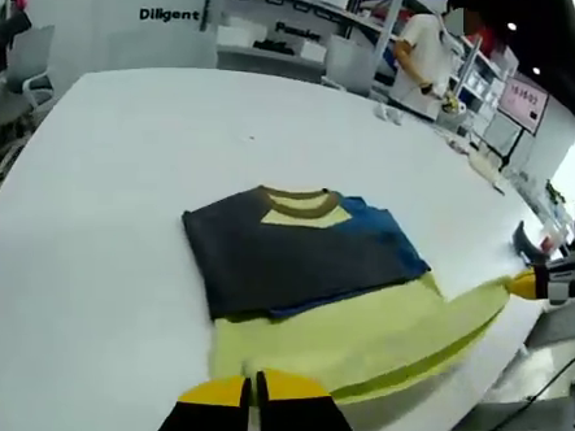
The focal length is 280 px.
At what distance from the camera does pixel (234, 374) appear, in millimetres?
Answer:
211 millimetres
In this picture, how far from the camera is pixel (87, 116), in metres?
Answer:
0.476 metres
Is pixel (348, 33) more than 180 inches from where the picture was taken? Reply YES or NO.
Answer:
NO
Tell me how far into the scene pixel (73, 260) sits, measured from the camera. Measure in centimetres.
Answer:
23.8 centimetres
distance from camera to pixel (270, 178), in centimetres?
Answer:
45.9 centimetres
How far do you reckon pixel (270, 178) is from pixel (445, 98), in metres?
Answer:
1.447 metres
